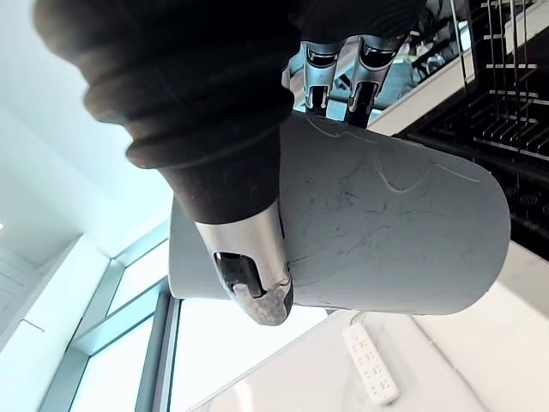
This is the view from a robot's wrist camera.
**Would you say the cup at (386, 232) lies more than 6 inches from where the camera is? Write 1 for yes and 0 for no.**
0

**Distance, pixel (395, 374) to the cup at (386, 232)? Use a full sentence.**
The direct distance between pixel (395, 374) and the cup at (386, 232) works out to 29.5 inches.

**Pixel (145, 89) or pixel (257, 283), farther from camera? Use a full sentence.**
Between pixel (145, 89) and pixel (257, 283), the object deeper in the scene is pixel (257, 283).

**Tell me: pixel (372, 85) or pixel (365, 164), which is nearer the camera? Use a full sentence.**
From the camera's viewpoint, the closer of pixel (372, 85) and pixel (365, 164) is pixel (365, 164).

